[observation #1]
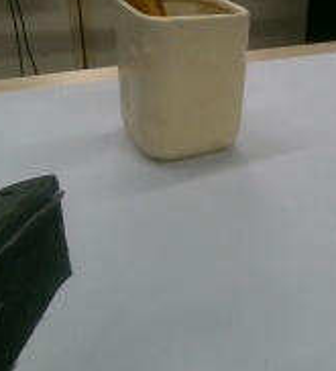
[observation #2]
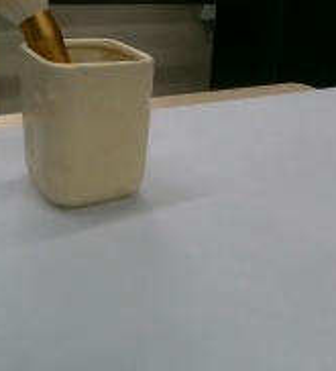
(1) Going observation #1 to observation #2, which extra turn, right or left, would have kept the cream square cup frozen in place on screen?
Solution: left
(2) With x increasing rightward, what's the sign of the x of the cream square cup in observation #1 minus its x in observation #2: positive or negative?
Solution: positive
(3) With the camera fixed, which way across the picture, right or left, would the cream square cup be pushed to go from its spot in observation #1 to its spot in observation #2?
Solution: left
